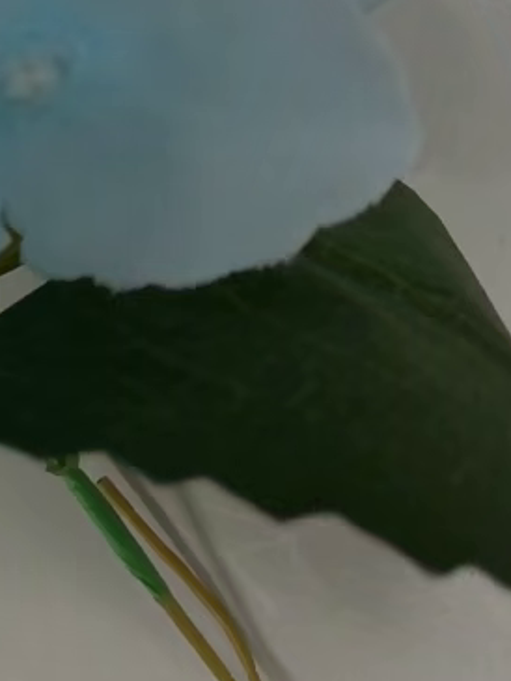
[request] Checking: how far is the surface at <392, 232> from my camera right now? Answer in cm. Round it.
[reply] Somewhere near 11 centimeters.
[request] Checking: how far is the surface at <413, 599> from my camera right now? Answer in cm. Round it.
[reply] Somewhere near 15 centimeters.
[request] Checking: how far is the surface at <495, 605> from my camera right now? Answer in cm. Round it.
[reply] Somewhere near 14 centimeters.
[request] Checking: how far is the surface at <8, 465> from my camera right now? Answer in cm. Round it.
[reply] Somewhere near 16 centimeters.
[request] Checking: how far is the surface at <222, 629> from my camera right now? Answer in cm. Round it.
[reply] Somewhere near 16 centimeters.
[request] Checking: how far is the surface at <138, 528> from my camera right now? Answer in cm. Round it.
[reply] Somewhere near 16 centimeters.
